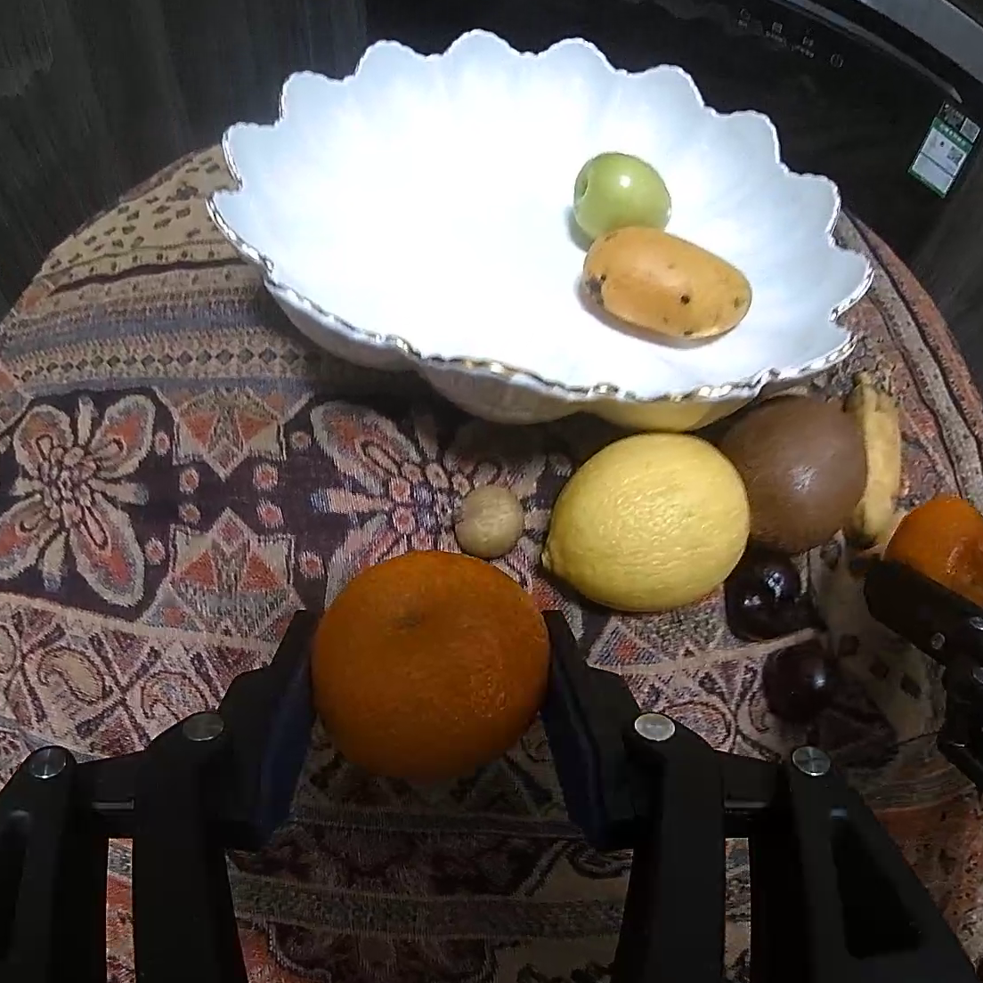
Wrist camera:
(1) Would the lemon mostly fit inside a crop of the image's left half?
Solution: no
(2) If this photo were flipped vertically, top to bottom, would the dark orange at pixel <431, 653> be on the right or left side of the lemon?
Solution: left
(3) If you slide a sheet of paper up over the printed photo from its bottom edge, which of the dark orange at pixel <431, 653> or the green fruit at pixel <619, 190> gets hidden first?
Solution: the dark orange
(4) For a person standing opposite the camera and facing it, which side of the dark orange at pixel <431, 653> is the green fruit at pixel <619, 190> on from their point of view, right or left?
Solution: left
